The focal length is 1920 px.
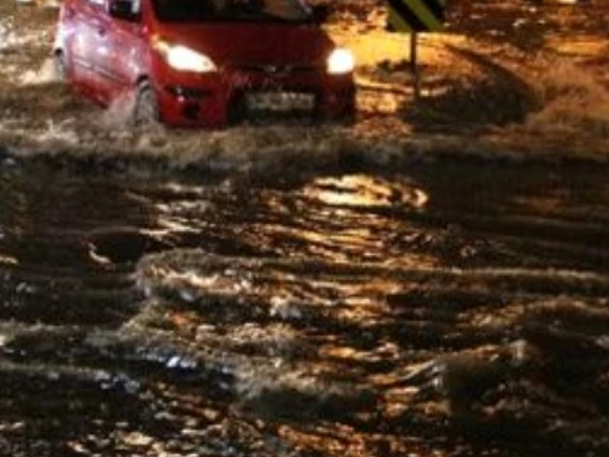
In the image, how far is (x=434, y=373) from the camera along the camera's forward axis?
797 centimetres

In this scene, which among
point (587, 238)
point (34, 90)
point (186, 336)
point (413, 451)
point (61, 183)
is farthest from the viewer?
point (34, 90)

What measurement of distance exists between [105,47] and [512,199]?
4885 mm

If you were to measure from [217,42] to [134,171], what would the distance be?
5.21ft

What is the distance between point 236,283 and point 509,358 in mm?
2063

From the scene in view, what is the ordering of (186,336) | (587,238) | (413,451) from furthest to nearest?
(587,238) > (186,336) > (413,451)

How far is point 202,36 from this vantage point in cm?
1492

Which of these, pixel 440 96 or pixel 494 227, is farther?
pixel 440 96

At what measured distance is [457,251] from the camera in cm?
1082

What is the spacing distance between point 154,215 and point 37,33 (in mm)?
16013

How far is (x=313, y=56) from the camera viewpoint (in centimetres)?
1510

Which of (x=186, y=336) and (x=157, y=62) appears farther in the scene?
(x=157, y=62)

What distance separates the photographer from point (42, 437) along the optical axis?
7.09m

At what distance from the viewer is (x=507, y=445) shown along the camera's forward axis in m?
6.99

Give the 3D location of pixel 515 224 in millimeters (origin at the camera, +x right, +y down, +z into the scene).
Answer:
(1293, -23, 11754)

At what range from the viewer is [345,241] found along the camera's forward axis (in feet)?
36.7

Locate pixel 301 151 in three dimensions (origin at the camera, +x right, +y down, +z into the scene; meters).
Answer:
(-0.02, -0.58, 14.32)

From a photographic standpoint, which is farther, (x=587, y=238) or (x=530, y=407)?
(x=587, y=238)

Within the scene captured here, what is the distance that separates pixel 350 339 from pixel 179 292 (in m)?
1.29

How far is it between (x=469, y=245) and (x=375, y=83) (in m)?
9.47

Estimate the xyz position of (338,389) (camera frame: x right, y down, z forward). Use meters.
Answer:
(0.14, 0.64, 7.69)

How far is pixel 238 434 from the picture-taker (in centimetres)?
711

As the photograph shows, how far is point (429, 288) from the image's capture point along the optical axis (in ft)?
32.0
